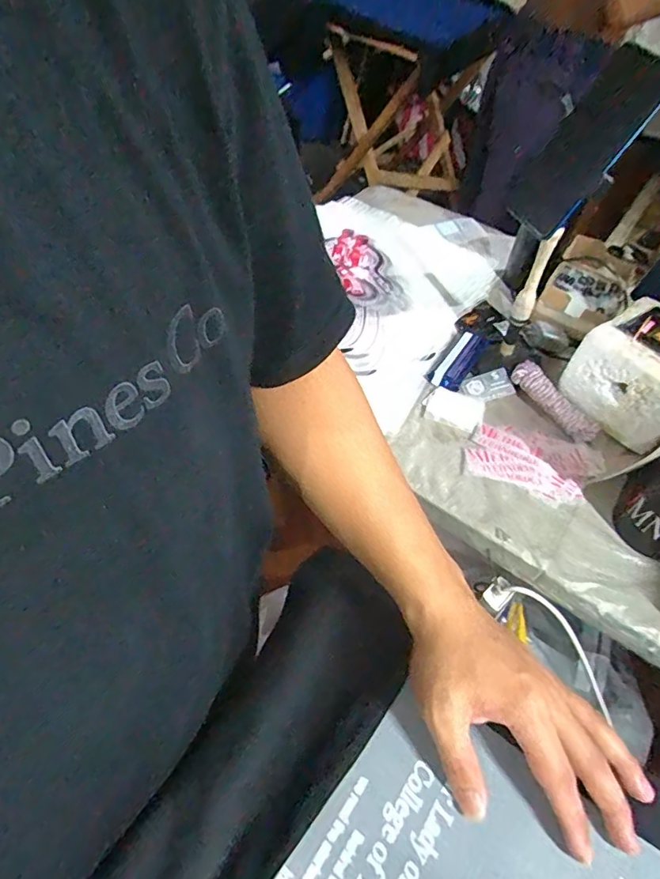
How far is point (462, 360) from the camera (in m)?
0.724
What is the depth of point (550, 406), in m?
0.662
